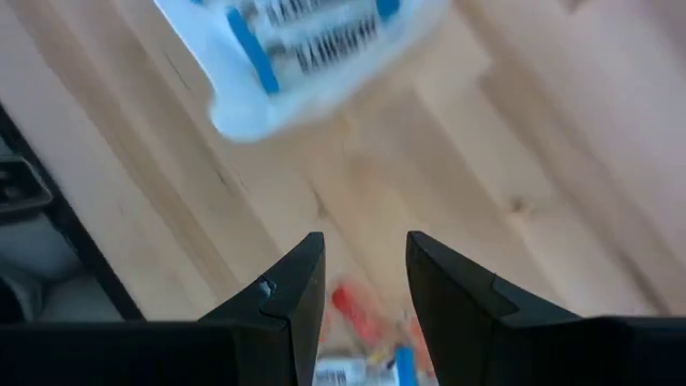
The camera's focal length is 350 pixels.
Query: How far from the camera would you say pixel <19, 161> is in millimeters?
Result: 271
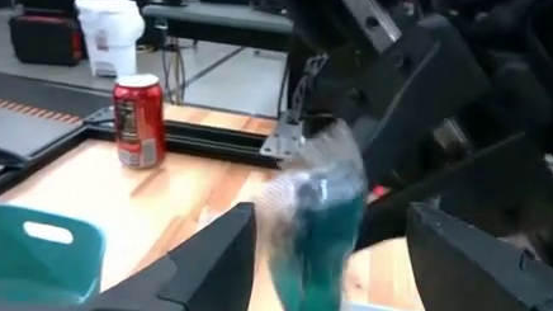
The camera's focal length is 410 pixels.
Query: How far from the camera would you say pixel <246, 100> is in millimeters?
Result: 3166
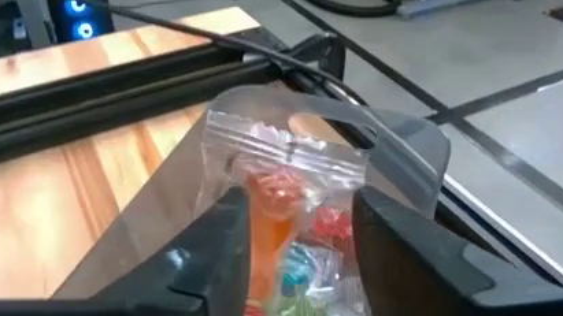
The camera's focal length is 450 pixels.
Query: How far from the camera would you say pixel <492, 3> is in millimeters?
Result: 2630
